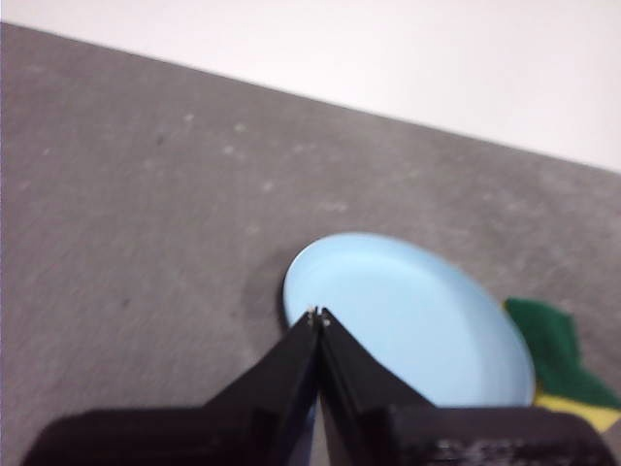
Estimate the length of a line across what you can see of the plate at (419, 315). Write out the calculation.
Physical size ~ 20.6 cm
Opposite edges: (298, 254), (534, 384)
Size in the image = sqrt((534 - 298)**2 + (384 - 254)**2) = 269 px
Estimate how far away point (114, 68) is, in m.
0.616
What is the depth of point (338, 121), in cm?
73.4
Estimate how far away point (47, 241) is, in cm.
32.3
